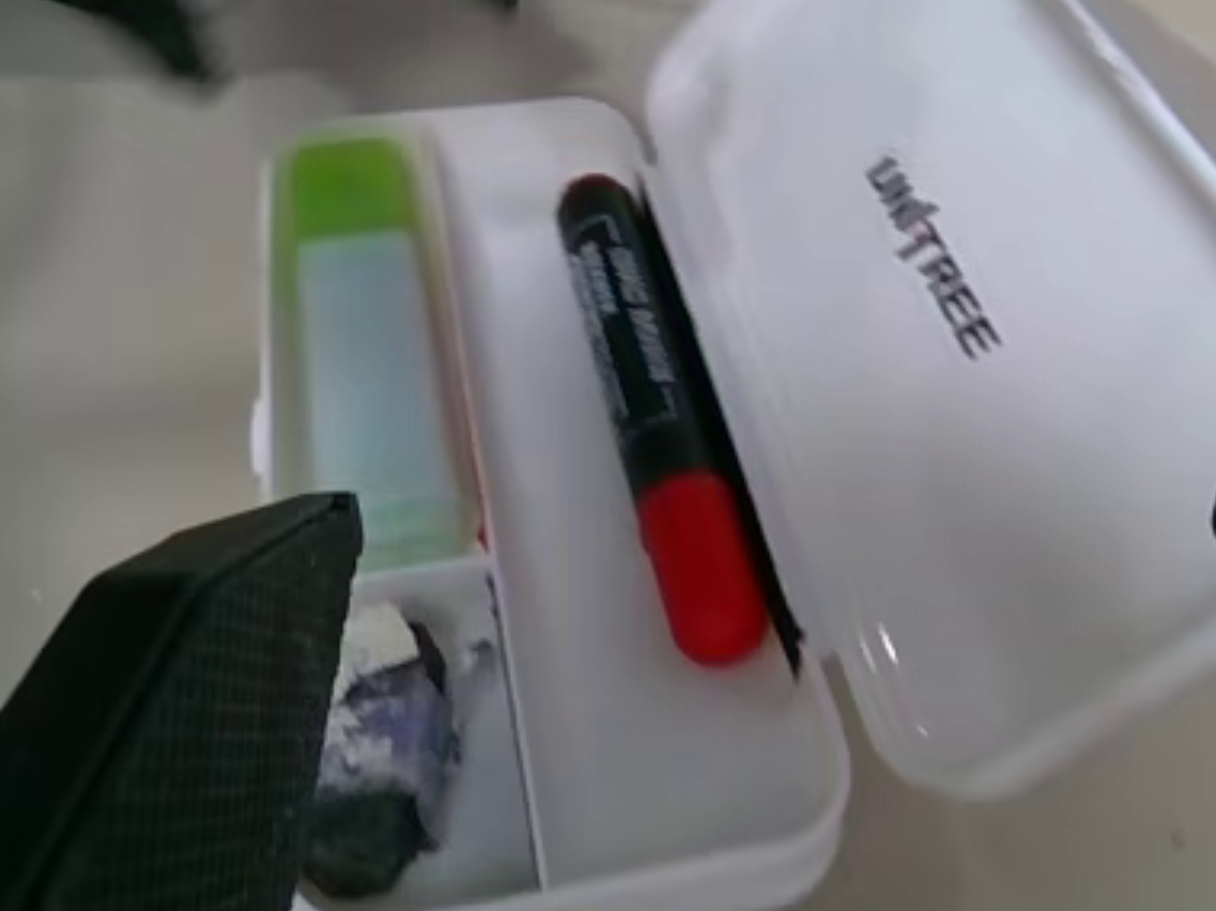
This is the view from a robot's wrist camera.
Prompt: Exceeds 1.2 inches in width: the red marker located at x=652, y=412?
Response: no

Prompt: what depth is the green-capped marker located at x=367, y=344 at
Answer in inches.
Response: 10.1 inches

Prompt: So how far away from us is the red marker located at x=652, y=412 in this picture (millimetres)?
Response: 239 millimetres

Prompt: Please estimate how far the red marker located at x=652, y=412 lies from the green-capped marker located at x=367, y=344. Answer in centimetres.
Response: 6.2 centimetres

